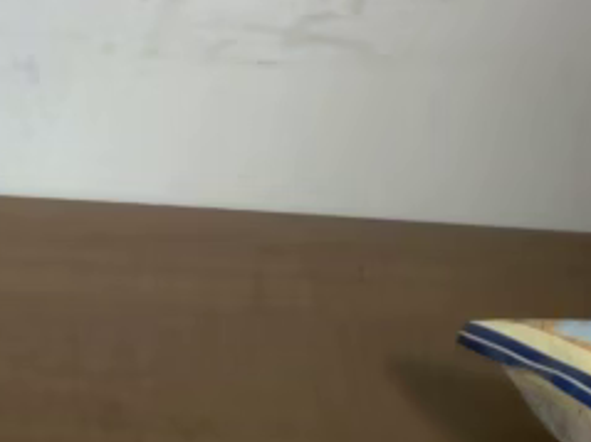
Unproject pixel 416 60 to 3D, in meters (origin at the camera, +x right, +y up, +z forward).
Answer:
(0.083, 0.115, 0.619)

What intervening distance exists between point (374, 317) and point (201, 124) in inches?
8.14

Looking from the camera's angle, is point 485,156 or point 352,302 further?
point 485,156

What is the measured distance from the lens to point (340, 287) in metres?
0.54

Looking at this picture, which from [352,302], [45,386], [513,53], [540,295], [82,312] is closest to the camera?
[45,386]

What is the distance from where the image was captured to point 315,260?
57.7 centimetres

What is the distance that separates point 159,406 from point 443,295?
23.5cm

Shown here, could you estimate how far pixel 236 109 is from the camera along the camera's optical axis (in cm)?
61.5

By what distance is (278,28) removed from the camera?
0.59 meters

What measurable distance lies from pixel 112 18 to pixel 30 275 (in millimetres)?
199

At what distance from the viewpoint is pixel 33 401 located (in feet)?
1.25

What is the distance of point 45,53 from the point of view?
0.58 meters

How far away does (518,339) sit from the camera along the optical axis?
1.256 ft

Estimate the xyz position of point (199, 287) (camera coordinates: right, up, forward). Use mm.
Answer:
(-63, -43, 513)

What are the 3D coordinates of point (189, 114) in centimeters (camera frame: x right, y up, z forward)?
(-8.2, 8.0, 61.0)

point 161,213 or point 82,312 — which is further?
point 161,213

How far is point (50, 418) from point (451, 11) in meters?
0.41

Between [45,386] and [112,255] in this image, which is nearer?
[45,386]

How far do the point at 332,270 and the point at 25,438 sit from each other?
0.873ft

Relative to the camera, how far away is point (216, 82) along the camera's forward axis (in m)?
0.60

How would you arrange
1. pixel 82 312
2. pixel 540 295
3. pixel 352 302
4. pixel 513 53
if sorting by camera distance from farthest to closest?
pixel 513 53
pixel 540 295
pixel 352 302
pixel 82 312

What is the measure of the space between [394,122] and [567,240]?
0.17 metres

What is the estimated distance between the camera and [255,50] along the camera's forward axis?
1.965ft
